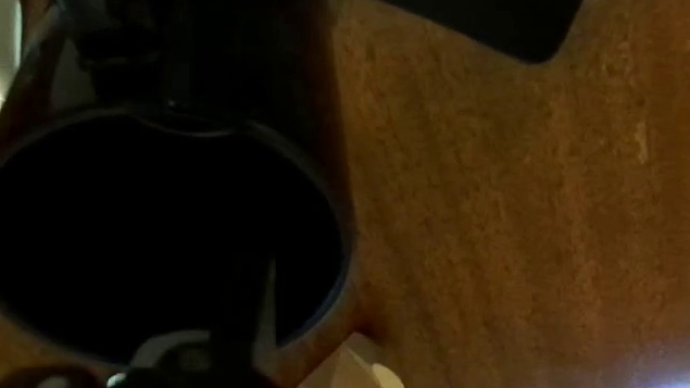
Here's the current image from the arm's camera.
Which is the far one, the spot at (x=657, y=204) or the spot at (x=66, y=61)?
The spot at (x=657, y=204)
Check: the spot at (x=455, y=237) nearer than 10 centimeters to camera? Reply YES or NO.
NO
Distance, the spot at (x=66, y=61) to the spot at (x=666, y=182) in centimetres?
22.0 centimeters
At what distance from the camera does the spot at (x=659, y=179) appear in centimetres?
29.2 centimeters
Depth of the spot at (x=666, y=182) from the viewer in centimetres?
29.3 centimeters
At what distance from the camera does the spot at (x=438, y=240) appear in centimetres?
30.5 centimeters
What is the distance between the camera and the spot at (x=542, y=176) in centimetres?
28.6 centimeters
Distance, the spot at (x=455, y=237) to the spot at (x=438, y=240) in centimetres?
0.7 centimeters
